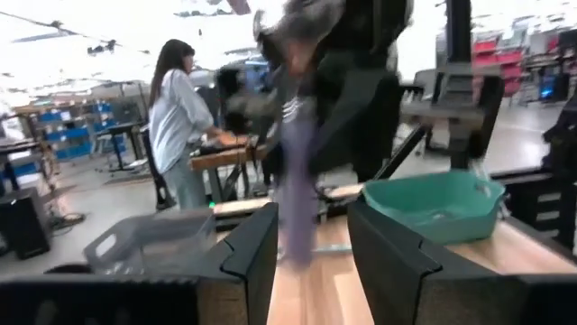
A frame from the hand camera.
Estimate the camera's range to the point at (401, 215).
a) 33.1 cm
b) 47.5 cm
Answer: b
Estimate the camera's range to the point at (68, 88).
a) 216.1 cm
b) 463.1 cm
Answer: b
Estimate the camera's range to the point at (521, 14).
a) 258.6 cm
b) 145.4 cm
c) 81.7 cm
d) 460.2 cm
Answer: d
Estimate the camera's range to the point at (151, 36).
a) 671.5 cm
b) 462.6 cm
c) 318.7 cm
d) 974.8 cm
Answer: b
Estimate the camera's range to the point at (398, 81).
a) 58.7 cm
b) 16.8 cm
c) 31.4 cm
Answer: b
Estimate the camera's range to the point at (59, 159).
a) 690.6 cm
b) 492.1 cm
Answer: b
